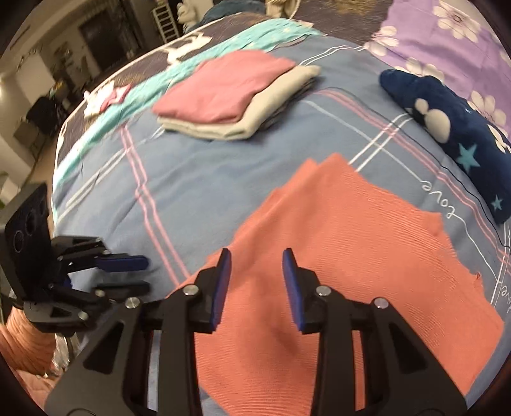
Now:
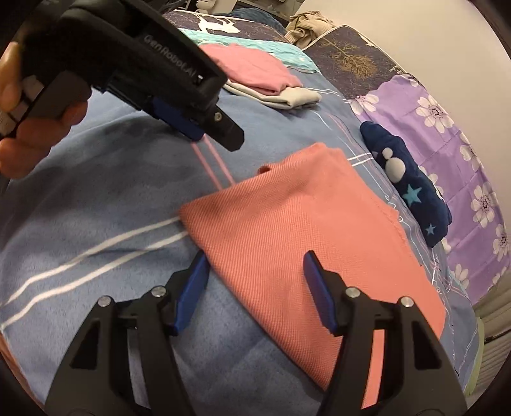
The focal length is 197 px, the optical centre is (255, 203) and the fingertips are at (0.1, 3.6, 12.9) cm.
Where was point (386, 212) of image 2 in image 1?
[416, 222]
